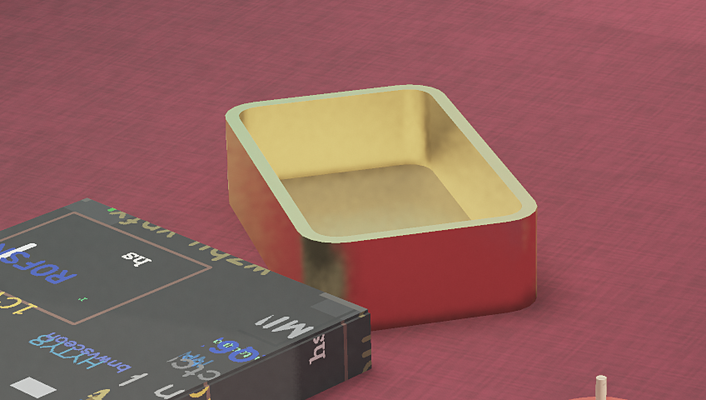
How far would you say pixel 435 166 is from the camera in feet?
3.322

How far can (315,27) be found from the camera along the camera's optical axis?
116.1 centimetres

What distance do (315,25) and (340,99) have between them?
0.161 meters

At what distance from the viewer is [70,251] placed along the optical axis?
3.023 ft

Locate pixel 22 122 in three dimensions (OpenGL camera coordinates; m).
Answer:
(-0.118, 0.028, -1.075)

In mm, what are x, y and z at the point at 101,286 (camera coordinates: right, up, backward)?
(-75, -26, -897)

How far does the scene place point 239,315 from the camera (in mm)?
876

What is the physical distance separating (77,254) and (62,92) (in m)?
0.193

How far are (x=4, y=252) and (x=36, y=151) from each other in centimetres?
13.2

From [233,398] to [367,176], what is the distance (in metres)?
0.185

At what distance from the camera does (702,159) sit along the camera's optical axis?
1028 millimetres

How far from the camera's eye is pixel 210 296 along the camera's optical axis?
0.888 meters

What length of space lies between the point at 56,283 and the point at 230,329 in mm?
64

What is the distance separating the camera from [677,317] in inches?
35.92

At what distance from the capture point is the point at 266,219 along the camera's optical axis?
3.101 ft

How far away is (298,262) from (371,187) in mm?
102

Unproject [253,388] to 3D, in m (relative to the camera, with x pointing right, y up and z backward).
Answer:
(-0.028, -0.053, -0.849)

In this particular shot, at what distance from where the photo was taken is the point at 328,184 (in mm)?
1007
